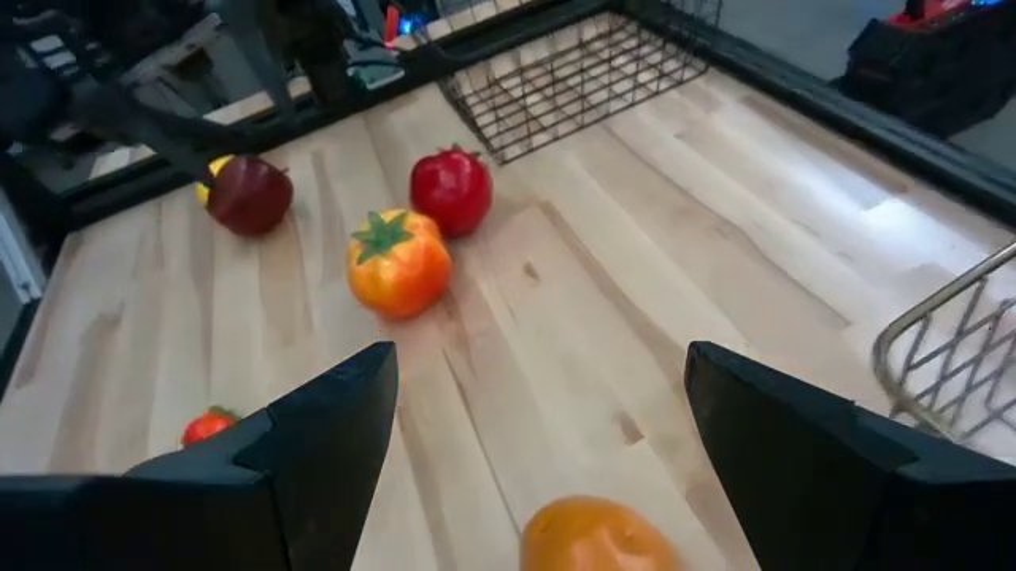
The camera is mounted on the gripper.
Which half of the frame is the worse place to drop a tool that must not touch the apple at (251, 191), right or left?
left
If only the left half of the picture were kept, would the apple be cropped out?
no
